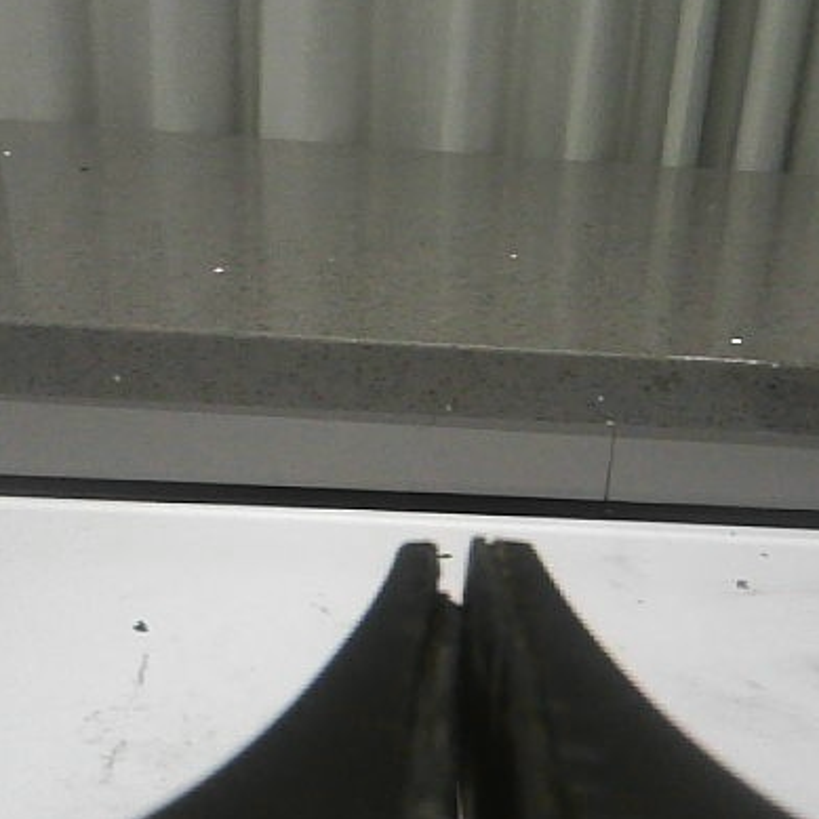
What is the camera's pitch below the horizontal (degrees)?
23
